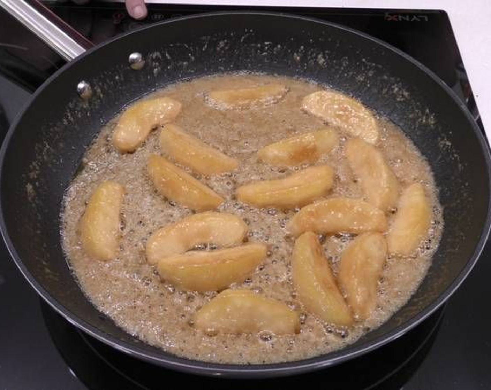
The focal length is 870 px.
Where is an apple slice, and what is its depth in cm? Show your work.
Pixel: (211, 267)
Endpoints: (160, 275), (264, 258)
Span in the image = √((264 − 160)² + (275 − 258)²) = 105 px
Physical span ≈ 6.6 cm
Distance = focal length × physical span / span in the image = 870 × 6.6 / 105 = 54.7 cm
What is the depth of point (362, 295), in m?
0.534
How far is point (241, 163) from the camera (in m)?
0.632
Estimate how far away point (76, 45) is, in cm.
65.8
